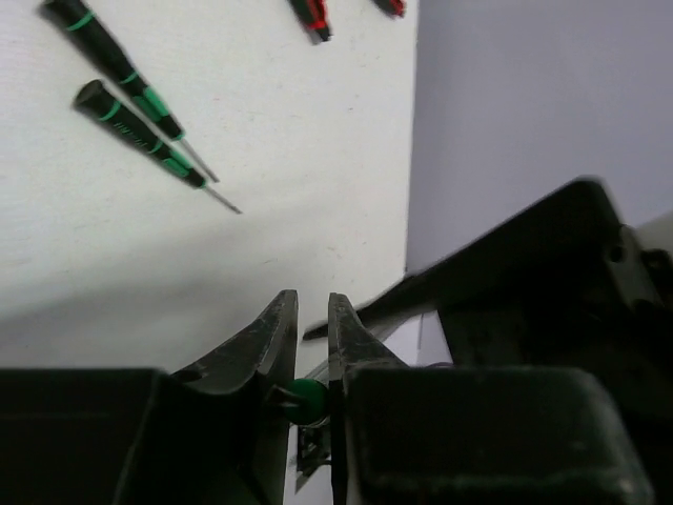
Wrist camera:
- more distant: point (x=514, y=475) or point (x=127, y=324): point (x=127, y=324)
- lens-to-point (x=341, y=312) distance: 11.9 cm
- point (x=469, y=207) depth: 69.3 cm
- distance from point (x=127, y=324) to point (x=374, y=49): 41.5 cm
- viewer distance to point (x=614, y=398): 14.1 cm
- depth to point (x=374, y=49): 49.7 cm
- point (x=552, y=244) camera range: 14.3 cm
